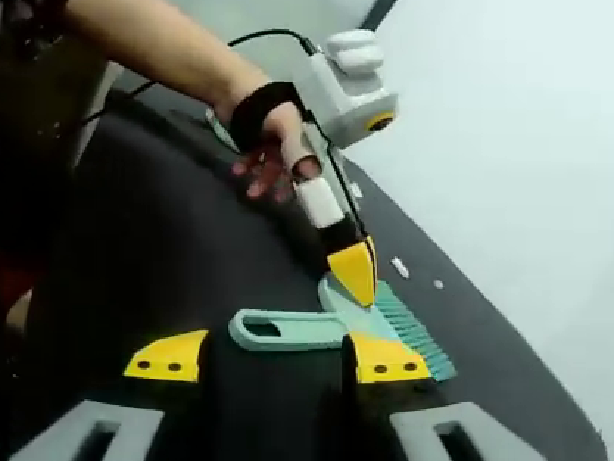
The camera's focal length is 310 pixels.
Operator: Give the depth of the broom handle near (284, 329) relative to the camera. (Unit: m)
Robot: Close to 0.164 meters.
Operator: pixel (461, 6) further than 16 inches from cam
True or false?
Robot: True
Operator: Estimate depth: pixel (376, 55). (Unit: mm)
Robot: About 195 millimeters.
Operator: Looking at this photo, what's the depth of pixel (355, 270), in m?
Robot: 0.209 meters.
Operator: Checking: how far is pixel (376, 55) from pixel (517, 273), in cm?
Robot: Roughly 56.2 centimeters in a straight line.
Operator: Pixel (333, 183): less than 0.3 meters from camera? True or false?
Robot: True
